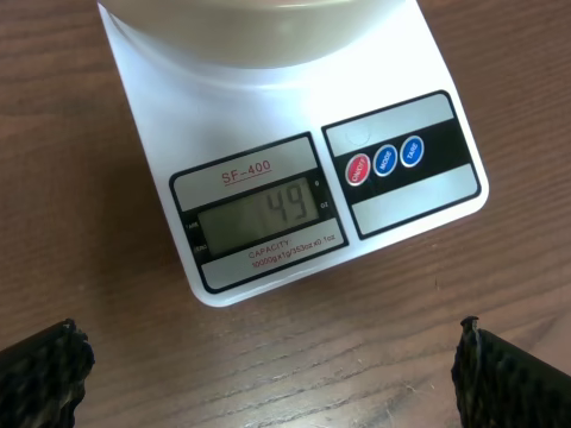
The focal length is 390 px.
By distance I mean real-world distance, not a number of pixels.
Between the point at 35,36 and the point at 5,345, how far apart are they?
151 millimetres

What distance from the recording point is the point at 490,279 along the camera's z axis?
0.648 feet

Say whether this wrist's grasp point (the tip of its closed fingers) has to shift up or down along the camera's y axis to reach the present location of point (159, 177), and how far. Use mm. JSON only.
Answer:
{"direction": "up", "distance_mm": 49}

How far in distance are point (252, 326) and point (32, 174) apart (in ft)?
0.42

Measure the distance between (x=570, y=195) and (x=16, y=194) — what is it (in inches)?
11.14

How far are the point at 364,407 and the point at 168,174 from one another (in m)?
0.14

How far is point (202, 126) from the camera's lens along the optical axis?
168 millimetres

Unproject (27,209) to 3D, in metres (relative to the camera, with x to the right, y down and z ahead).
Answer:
(-0.121, -0.002, 0.177)

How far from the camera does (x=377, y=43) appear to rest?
0.18 m

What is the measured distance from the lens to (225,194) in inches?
6.63

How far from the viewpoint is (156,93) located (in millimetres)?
167

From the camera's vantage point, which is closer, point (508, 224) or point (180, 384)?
point (180, 384)

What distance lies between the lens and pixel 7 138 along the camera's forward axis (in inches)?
7.13

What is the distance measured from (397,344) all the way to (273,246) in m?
0.08

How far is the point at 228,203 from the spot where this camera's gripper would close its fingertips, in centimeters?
8.6

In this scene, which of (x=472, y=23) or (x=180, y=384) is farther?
(x=472, y=23)

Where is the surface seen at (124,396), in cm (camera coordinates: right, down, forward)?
(-7.2, 8.1, 16.8)

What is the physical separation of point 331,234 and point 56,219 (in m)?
0.13

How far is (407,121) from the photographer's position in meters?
0.18

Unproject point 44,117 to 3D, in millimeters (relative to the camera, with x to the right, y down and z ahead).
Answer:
(-118, -48, 185)

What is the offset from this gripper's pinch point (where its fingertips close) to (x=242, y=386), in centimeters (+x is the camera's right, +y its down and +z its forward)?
(-1.6, 4.5, 8.0)

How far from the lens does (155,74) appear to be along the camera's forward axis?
168 mm

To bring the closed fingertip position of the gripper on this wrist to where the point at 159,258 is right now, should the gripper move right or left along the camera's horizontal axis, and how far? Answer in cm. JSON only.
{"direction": "left", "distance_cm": 5.6}

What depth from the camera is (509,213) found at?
20.5cm

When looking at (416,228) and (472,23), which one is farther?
(472,23)
